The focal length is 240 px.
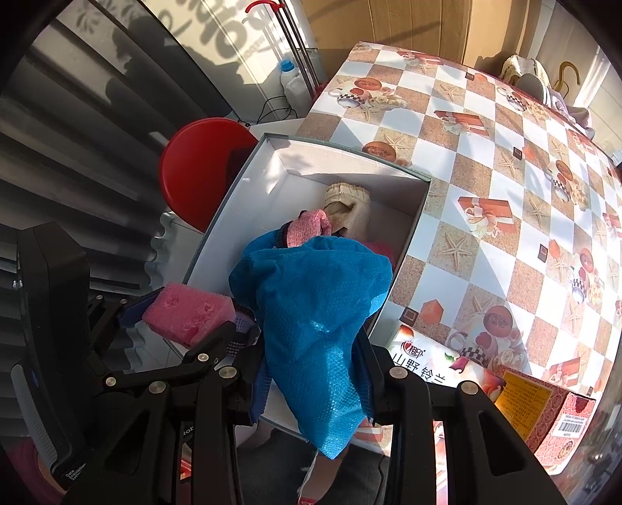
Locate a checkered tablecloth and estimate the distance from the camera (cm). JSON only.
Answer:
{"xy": [505, 175], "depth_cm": 27.0}

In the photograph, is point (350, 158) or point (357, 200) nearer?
point (350, 158)

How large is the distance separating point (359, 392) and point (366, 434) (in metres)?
0.24

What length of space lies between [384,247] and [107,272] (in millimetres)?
1141

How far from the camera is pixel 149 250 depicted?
3.301ft

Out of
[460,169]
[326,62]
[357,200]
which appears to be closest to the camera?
[357,200]

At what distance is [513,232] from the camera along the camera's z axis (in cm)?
25.6

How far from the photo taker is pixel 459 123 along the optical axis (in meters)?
0.30

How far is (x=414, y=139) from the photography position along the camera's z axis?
31.6 centimetres

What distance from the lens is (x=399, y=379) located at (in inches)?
2.79

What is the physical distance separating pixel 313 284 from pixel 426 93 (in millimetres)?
456

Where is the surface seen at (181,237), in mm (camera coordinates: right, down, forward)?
(-679, -145, 1095)

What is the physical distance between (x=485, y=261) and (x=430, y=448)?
0.30 metres

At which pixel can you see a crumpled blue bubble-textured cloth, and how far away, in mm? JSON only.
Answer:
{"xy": [315, 311], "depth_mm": 81}

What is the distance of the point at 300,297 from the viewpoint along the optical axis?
0.08m

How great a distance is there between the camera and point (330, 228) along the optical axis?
278 mm

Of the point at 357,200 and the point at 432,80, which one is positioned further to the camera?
the point at 432,80

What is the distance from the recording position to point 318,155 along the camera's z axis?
27.0cm

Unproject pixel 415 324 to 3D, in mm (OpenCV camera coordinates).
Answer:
(128, 74, 276)
